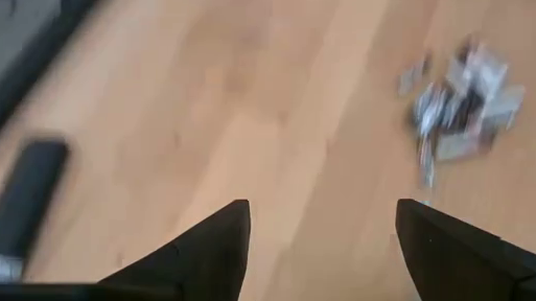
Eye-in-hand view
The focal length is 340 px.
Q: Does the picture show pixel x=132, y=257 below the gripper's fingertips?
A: Yes.
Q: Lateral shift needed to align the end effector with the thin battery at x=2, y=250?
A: Should be 24.4 centimetres to the left.
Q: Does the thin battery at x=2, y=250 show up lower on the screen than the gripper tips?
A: Yes.
